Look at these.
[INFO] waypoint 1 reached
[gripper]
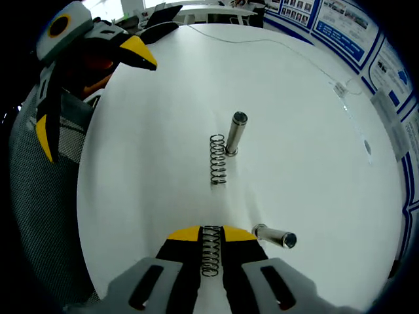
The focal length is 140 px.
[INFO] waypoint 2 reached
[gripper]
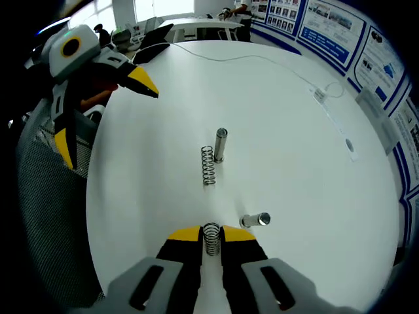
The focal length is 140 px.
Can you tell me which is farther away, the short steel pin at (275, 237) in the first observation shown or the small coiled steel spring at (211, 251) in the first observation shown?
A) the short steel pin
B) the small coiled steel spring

B

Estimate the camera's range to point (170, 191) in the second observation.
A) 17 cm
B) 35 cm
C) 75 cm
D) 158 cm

A

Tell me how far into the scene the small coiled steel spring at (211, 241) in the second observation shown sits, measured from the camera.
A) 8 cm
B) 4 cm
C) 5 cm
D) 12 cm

D

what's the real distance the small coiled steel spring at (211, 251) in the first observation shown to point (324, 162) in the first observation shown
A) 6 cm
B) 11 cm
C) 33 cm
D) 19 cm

D

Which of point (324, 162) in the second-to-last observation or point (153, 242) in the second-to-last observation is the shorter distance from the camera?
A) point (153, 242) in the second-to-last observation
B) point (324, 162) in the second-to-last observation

A

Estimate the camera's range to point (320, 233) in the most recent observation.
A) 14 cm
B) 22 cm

A

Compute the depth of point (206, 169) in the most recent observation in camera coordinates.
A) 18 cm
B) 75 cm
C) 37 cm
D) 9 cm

A

